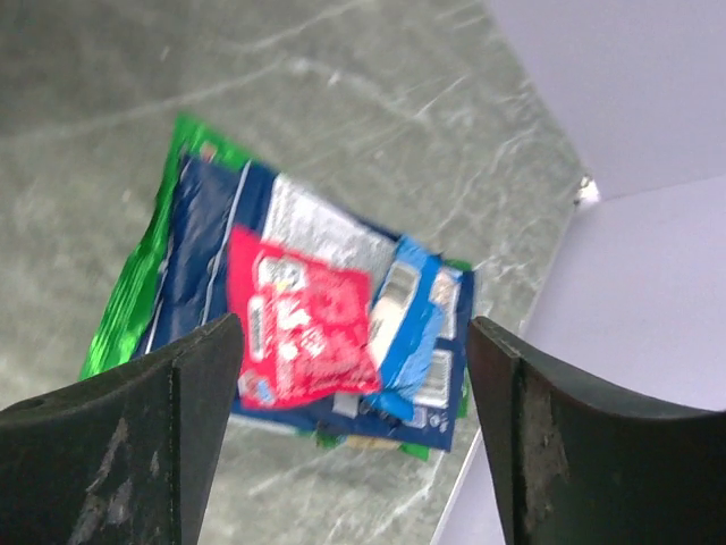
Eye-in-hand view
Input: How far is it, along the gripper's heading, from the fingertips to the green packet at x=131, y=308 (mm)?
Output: That'd be 66 millimeters.
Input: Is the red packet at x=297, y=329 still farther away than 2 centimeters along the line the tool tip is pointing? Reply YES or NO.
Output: YES
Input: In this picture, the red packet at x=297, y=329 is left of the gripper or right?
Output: Looks like left.
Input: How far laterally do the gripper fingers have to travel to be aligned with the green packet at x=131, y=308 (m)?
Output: 0.139 meters to the left to line up with the green packet at x=131, y=308.
